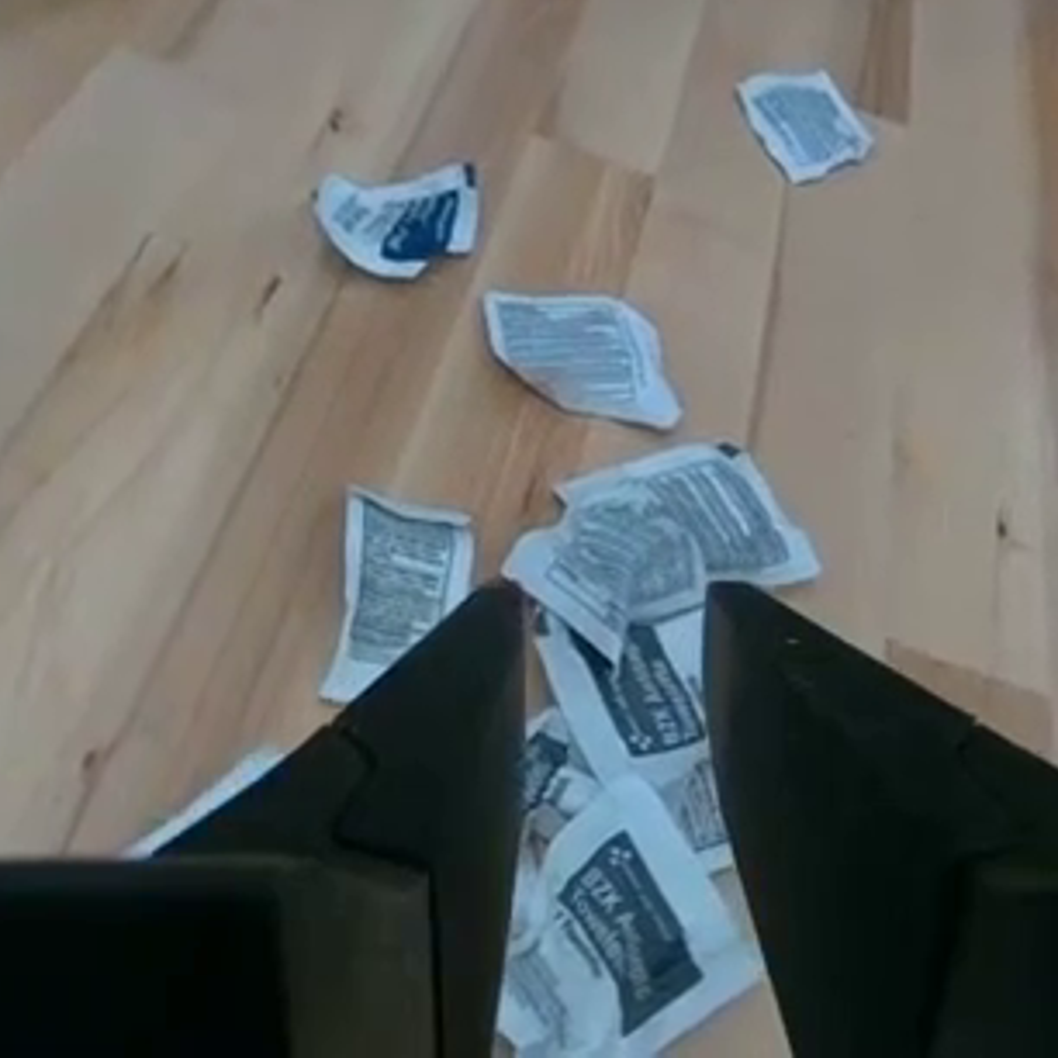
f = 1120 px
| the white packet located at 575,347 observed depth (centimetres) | 31.1 |
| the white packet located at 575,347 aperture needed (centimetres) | 4.8 |
